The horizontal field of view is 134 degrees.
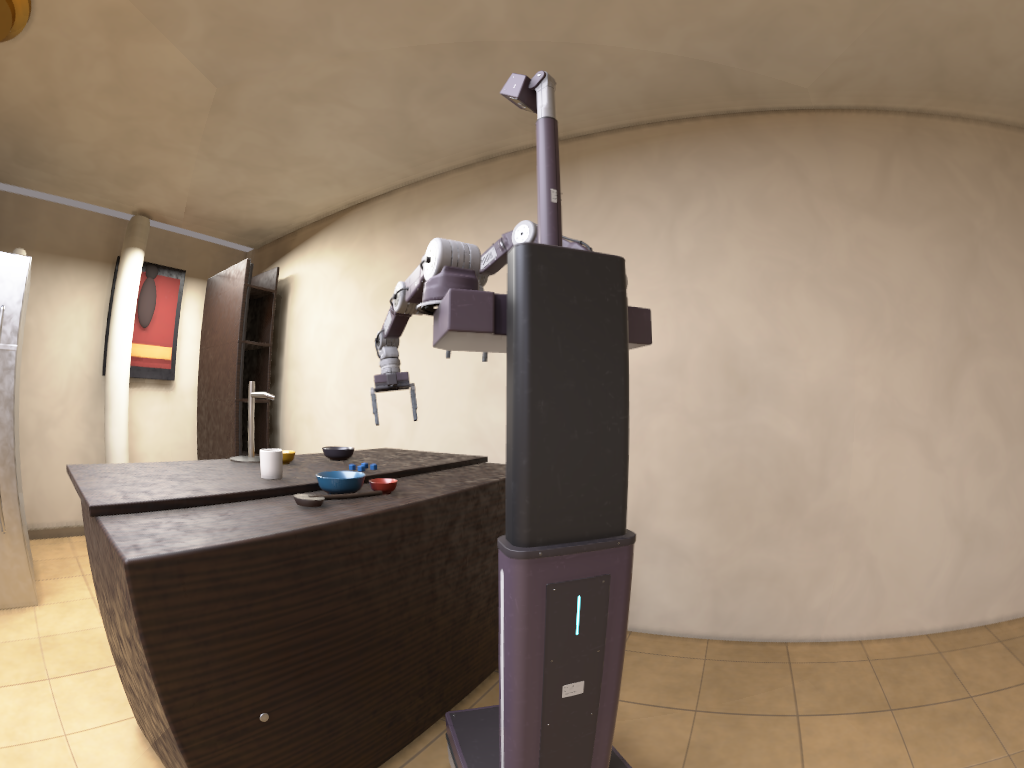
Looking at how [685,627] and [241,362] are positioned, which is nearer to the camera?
[685,627]

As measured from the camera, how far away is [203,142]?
1.883 m

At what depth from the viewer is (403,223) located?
275.9 centimetres

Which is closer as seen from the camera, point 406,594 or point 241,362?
point 406,594

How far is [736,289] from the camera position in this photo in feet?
5.910

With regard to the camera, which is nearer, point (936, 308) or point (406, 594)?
point (406, 594)

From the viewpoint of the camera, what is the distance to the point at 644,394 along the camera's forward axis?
1.986m

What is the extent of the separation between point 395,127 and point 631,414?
1.989 m

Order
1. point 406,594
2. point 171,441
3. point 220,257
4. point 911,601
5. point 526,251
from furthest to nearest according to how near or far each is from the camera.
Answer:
point 220,257 > point 171,441 > point 911,601 > point 406,594 > point 526,251

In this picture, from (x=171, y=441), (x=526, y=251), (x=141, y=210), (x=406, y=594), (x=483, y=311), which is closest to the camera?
(x=526, y=251)

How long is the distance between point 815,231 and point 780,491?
1.216m

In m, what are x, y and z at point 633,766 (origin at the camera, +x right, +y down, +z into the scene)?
(0.381, 1.198, 0.961)

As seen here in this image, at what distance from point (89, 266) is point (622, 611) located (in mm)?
4286

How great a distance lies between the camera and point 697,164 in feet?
6.205

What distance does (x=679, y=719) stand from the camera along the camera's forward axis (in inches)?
46.12

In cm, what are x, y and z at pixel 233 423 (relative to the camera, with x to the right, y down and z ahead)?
(-211.5, 30.0, 284.8)

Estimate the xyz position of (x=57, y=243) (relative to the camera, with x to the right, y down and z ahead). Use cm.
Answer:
(-367.7, -113.7, 201.5)

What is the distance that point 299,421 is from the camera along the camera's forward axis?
10.375 feet

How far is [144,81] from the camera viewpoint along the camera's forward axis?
4.021ft

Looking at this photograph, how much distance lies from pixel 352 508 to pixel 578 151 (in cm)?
213.5

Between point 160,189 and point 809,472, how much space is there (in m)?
4.371

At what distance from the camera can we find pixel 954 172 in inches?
47.47

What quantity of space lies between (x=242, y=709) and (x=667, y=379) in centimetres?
198.3
